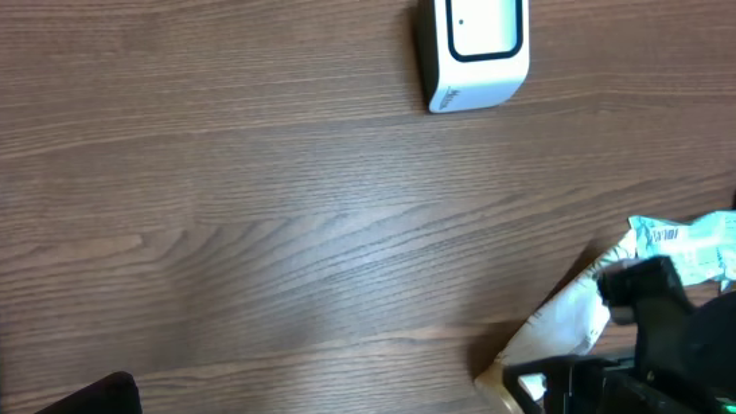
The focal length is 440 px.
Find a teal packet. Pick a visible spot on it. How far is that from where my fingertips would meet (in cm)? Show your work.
Where the fingertips would meet: at (357, 397), depth ≈ 9.5 cm
Teal packet: at (713, 246), depth ≈ 46.1 cm
Ahead = object depth − fingertip depth = 46.1 − 9.5 = 36.6 cm
Right of the fingertips ≈ 37.7 cm
Down from the fingertips ≈ -3.0 cm
Straight-line distance = √(ahead² + right² + down²) = √(36.6² + 37.7² + (-3.0)²) = 52.6 cm
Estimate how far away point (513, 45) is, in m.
0.39
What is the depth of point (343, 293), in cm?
41.3
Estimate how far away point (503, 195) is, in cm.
44.7
